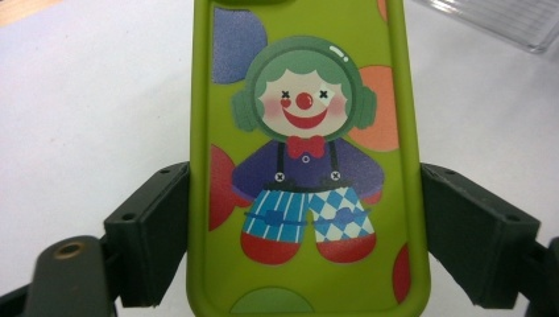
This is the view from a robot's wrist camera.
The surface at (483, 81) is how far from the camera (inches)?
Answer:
8.6
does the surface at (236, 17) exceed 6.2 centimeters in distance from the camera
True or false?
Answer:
true
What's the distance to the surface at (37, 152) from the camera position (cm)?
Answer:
19.1
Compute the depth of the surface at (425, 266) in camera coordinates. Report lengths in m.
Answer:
0.083
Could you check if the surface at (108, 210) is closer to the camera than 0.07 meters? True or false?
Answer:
false
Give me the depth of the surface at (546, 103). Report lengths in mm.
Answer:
206
